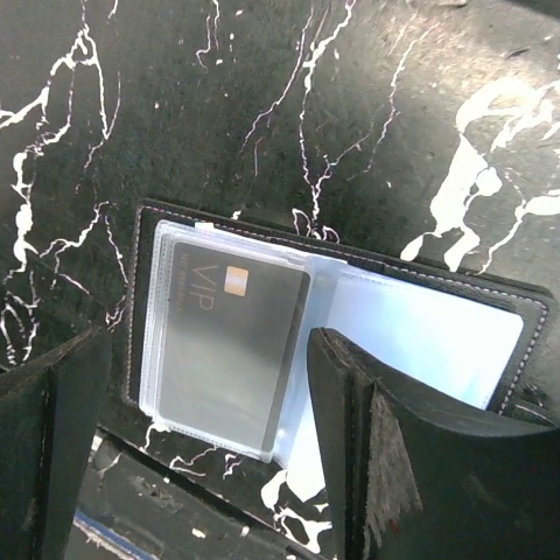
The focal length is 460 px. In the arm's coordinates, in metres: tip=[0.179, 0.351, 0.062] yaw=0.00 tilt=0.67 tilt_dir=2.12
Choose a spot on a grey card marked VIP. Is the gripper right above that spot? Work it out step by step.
Grey card marked VIP: at (226, 338)
Spot straight below the gripper: (246, 298)
Gap right in the image ≈ -0.008 m
Gap up in the image ≈ -0.019 m
Image right, in the arm's axes = (cos(yaw), sin(yaw)) = (cos(0.00), sin(0.00)) = (1.000, 0.000)
Image up, in the arm's axes = (-sin(yaw), cos(yaw)) = (0.000, 1.000)
Move = gap right * image right + gap up * image up = -0.008 * (1.000, 0.000) + (-0.019) * (0.000, 1.000) = (-0.008, -0.019) m
Target = tip + move = (0.179, 0.351) + (-0.008, -0.019) = (0.171, 0.332) m
Distance to move = sqrt((-0.008)^2 + (-0.019)^2) = 0.021 m
Lined up (within 0.02 m)? 0.021 >= 0.02, so no
